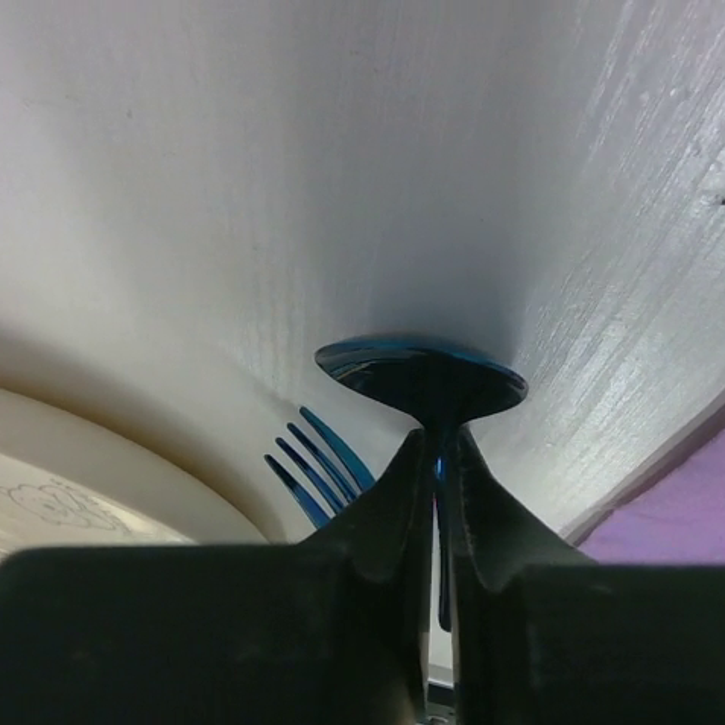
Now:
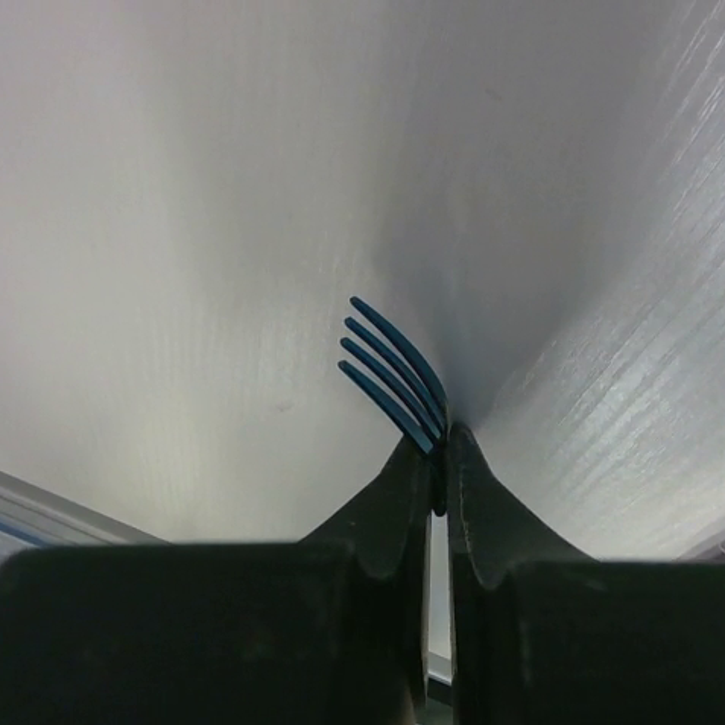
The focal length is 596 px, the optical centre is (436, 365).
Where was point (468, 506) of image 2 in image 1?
on the gripper
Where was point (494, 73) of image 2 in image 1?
[248, 243]
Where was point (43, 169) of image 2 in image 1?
out of view
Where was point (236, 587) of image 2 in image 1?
on the gripper
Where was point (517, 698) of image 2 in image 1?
on the gripper
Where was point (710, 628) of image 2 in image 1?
on the gripper
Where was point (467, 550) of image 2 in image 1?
on the gripper
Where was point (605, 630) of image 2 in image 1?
on the gripper
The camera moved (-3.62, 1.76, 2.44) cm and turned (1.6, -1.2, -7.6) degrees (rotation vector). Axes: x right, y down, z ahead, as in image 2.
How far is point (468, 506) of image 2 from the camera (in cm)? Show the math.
Match in image 1: it moves with the camera, so can't triangulate
Estimated depth ≈ 9.2 cm
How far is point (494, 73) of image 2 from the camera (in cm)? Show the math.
Match in image 1: (248, 243)
Lens distortion: small
Without the rotation = (248, 243) rotated by (-1.6, 1.2, 7.6) degrees = (279, 238)
Shift in x = 279 − 494 = -215 px
Pixels from centre = 279 − 436 = -157 px
Depth = (focal length × move right − pixels from centre × move ahead) ÷ shift = (596 × (-3.62) − (-157) × 2.44) ÷ (-215) = (-2157.52 − (-383.08)) ÷ (-215) = -1774.44 ÷ (-215) = 8.3 cm
